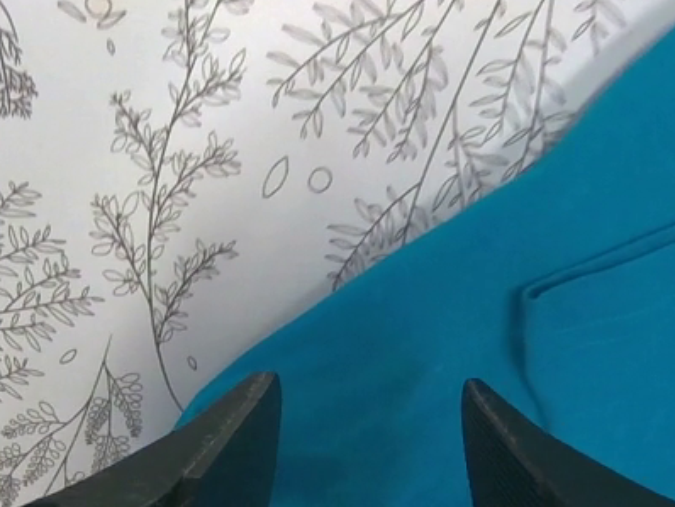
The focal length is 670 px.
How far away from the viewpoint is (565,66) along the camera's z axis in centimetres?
16.7

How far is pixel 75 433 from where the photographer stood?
0.618ft

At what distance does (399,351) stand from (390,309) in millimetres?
12

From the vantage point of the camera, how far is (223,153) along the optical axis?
173 millimetres

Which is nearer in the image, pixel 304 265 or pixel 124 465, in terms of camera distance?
pixel 124 465

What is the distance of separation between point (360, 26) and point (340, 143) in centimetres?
2.8

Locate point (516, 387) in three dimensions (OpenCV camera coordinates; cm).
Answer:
(4.9, 3.7, 17.7)

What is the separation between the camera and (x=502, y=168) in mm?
172

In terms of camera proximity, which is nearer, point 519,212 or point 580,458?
point 580,458

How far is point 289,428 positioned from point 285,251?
4.8cm

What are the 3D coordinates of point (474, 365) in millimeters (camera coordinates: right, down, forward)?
(37, 30, 176)

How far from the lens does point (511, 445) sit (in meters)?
0.097

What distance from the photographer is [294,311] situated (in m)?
0.180

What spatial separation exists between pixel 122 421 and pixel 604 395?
0.134 m

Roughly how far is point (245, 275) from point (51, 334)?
5.6 centimetres

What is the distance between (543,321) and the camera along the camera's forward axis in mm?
172

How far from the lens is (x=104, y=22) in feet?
0.550

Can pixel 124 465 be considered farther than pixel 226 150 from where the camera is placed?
No

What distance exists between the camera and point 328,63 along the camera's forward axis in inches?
6.63

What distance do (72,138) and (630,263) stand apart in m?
0.146

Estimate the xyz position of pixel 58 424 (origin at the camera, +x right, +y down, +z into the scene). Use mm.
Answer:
(-79, 49, 188)
